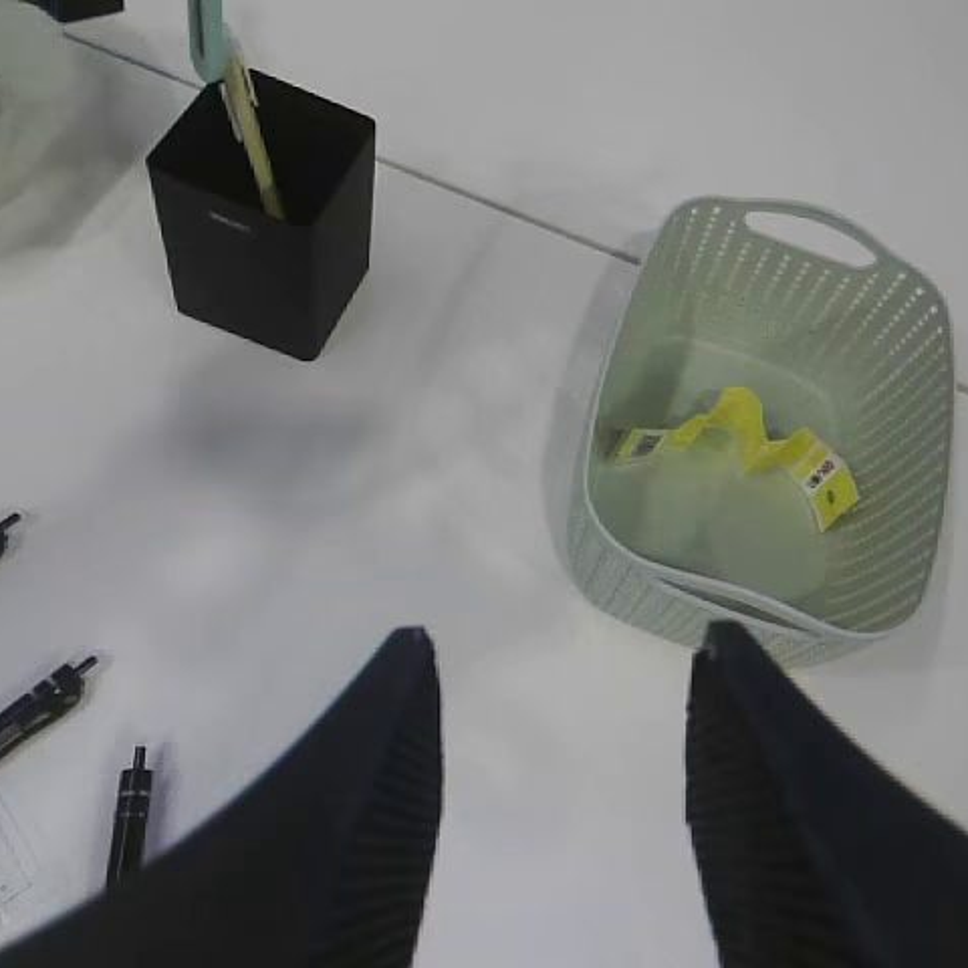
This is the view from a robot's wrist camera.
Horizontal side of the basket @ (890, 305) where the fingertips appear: left
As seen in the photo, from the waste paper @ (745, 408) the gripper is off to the left.
